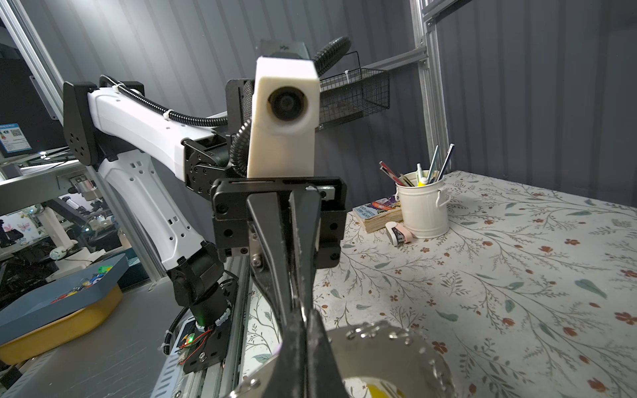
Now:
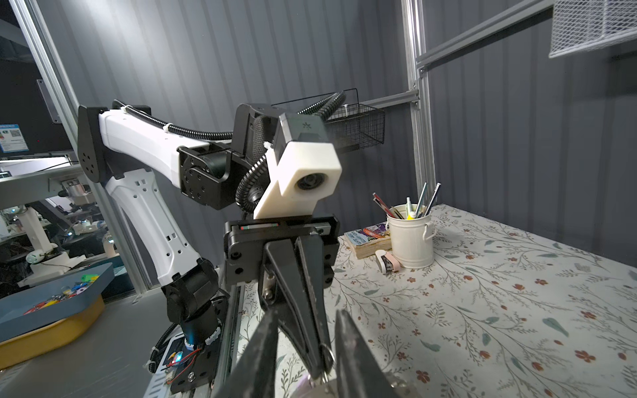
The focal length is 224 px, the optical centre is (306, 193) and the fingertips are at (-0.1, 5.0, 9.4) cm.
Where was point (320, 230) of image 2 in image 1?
[322, 192]
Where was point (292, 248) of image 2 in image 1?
[278, 200]
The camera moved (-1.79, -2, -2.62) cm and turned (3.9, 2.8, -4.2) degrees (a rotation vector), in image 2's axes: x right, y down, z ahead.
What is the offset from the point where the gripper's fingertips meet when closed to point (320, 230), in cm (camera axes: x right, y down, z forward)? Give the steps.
Match in image 1: (322, 192)
Lens distortion: small, but non-square pixels can throw off triangulation
Depth by eye: about 20.0 cm
Right of the camera: about 1.2 cm
Down from the camera: about 3.1 cm
Offset = (right, down, depth) - fingertips = (1.2, 3.1, 20.0) - (-0.1, 5.0, 9.4) = (1.3, -1.9, 10.6) cm
Would closing now pinch that exact spot? no
